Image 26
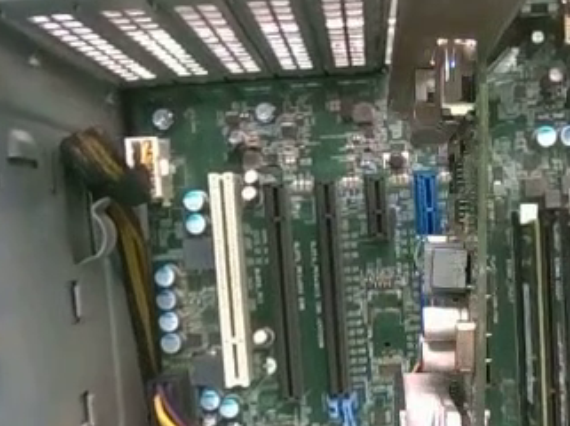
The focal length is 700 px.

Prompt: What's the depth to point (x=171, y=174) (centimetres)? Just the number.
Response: 29.4

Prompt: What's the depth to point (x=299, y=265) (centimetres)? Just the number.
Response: 29.1

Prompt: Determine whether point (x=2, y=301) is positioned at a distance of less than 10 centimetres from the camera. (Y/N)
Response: N

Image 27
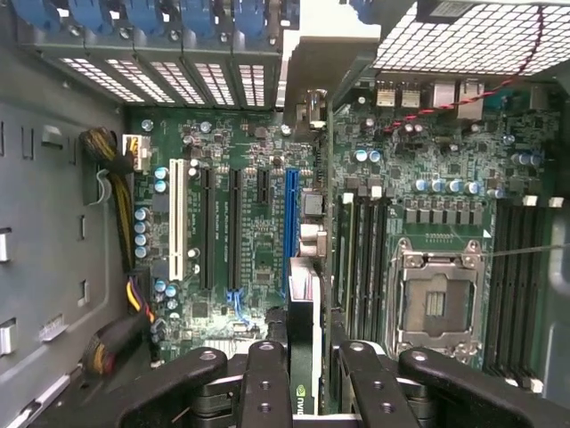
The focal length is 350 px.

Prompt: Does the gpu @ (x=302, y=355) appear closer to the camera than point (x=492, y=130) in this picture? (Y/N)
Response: Y

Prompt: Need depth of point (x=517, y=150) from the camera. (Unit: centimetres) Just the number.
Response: 26.6

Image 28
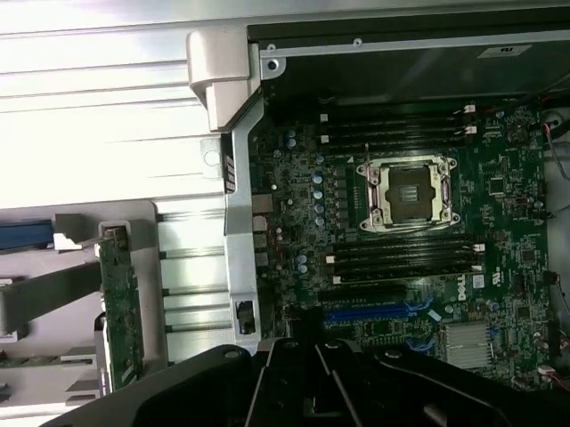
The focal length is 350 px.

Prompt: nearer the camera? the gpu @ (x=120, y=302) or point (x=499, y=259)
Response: gpu @ (x=120, y=302)

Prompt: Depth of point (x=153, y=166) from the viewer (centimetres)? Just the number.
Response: 36.3

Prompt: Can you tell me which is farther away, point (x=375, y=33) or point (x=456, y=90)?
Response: point (x=456, y=90)

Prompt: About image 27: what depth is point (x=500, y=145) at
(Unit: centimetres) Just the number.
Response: 26.4

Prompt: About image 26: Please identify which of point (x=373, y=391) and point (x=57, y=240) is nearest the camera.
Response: point (x=57, y=240)

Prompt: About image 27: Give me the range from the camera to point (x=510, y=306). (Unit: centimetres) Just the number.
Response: 27.5

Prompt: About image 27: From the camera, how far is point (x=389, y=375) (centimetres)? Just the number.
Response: 8.9

